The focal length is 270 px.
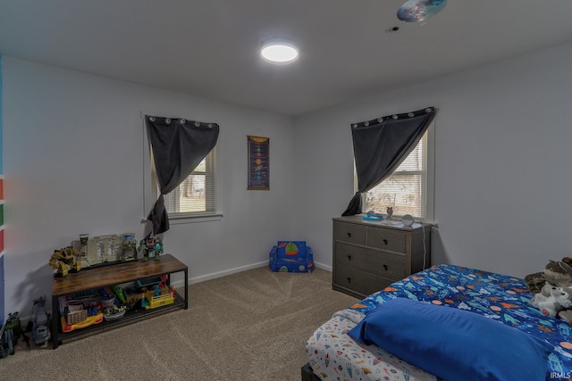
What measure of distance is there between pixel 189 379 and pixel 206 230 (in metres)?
2.02

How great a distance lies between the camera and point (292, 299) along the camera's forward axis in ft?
9.96

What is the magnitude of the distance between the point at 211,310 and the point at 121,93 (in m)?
2.57

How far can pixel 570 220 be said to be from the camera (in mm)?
2197

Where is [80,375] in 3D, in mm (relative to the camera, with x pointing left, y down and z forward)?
(1424, 1284, 1866)

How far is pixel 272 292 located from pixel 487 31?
3.19 m

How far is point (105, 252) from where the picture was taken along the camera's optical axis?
9.33 feet

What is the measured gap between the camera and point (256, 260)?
13.8ft

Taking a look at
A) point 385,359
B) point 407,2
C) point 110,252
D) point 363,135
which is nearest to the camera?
point 385,359

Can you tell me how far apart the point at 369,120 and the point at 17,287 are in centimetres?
416

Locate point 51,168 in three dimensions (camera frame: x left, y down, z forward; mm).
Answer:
(2294, -219, 2629)

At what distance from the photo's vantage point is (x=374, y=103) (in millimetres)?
3506

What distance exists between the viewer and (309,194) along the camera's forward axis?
173 inches

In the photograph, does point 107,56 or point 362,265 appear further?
point 362,265

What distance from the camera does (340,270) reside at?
10.8 ft

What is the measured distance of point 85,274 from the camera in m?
2.56

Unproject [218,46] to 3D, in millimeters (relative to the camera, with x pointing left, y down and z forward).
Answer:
(560, -1195, 2232)

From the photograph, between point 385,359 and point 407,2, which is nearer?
point 385,359

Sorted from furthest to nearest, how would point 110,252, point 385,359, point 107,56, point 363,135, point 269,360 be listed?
point 363,135, point 110,252, point 107,56, point 269,360, point 385,359

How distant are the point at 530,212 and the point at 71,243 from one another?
4.38 meters

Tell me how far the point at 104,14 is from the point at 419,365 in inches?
107

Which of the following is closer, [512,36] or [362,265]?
[512,36]

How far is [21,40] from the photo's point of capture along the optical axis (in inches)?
84.4
